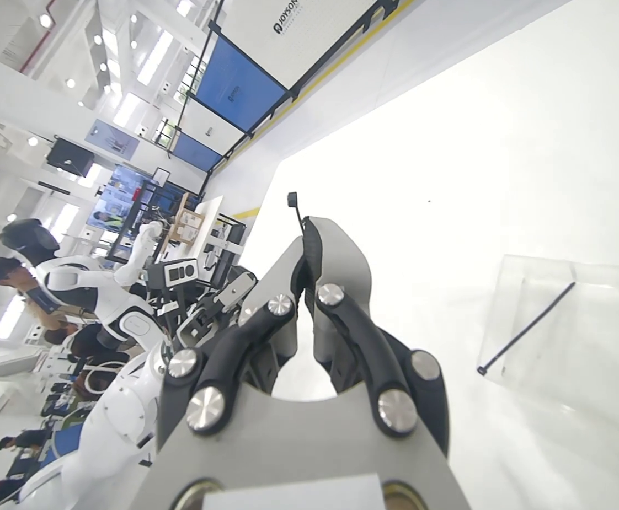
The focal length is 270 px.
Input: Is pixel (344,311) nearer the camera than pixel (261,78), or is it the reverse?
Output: Pixel (344,311)
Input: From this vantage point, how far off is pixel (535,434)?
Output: 17.8 cm
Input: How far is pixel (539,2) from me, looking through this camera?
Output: 92.2 cm
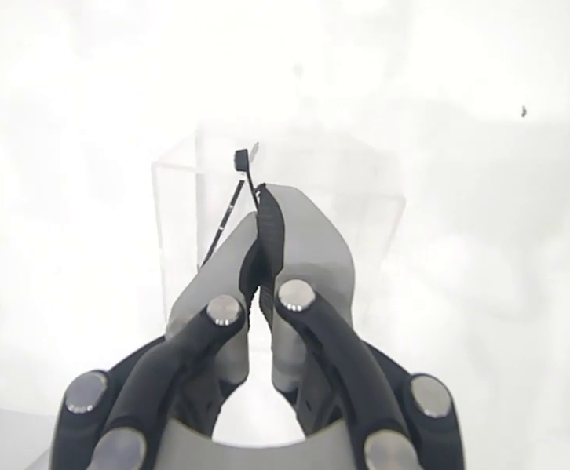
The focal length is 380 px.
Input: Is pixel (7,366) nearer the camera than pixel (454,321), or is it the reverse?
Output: Pixel (454,321)
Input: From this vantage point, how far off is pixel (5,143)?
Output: 17.1 cm
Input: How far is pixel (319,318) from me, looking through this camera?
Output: 8.1 cm
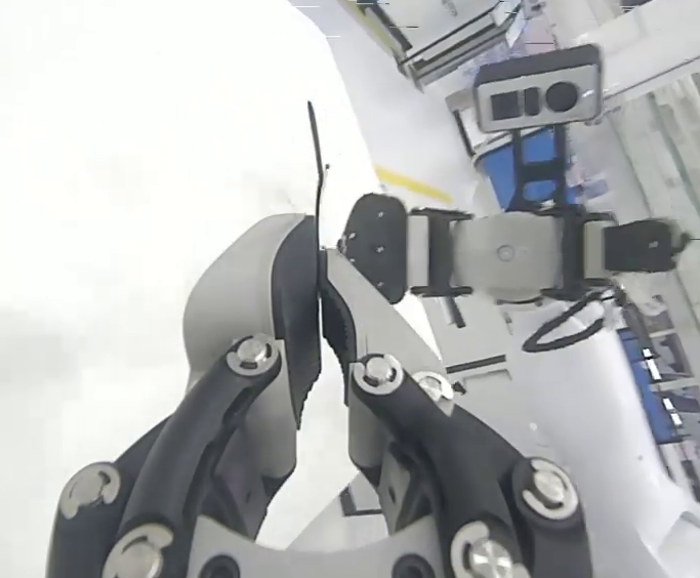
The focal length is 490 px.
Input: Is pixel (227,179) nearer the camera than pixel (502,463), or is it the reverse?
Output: Pixel (502,463)
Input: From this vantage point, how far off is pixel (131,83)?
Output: 31.1 cm
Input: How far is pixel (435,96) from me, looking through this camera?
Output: 437.5 cm
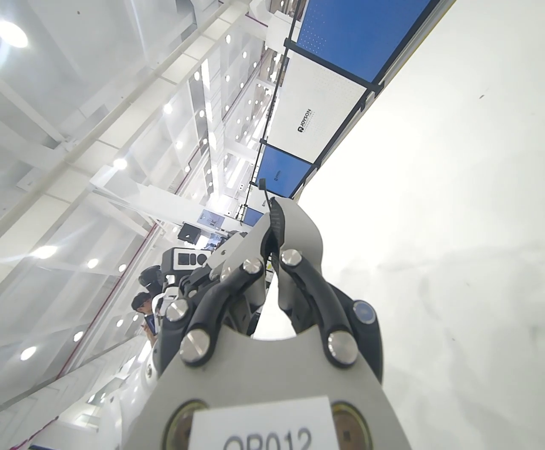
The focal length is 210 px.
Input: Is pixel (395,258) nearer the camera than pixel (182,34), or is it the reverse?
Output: Pixel (395,258)
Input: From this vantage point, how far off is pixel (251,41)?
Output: 583.4 cm
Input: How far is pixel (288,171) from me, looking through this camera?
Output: 345.1 cm
